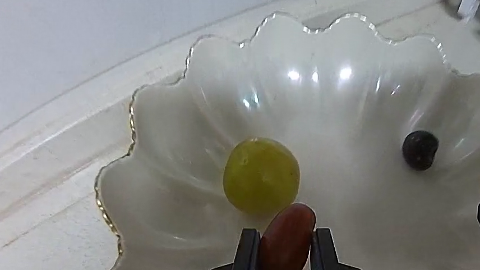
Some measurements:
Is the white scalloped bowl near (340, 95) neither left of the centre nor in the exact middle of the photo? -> yes
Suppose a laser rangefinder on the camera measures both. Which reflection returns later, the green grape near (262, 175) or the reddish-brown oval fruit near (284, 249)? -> the green grape
